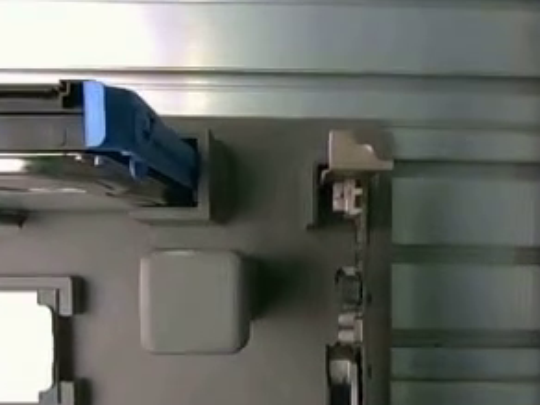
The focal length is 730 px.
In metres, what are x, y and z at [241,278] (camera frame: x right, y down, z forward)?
(-0.008, 0.021, 0.200)

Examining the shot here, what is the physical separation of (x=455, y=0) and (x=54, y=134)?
21.9cm

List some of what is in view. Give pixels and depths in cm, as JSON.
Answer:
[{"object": "raised grey block", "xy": [191, 298], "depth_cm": 19.8}, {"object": "gpu", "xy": [343, 400], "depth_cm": 25.6}]

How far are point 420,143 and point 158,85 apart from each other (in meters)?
0.13

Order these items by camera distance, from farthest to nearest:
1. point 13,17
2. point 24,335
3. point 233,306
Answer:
point 13,17 > point 24,335 > point 233,306

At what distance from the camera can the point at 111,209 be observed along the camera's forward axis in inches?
13.56

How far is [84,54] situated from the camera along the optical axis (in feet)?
1.18

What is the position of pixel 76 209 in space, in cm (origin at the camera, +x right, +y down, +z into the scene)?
(-8.8, 0.4, 34.5)

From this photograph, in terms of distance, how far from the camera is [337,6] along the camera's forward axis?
350mm

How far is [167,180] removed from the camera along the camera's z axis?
10.59 inches

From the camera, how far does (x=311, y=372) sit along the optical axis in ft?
1.09

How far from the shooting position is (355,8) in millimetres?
349

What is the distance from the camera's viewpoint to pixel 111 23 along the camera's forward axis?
359mm

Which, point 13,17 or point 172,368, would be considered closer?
point 172,368

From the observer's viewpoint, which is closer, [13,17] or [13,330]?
[13,330]

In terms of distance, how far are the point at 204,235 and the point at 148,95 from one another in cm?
7.2

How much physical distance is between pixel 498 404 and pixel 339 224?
0.374 ft

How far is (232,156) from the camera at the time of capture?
345 mm
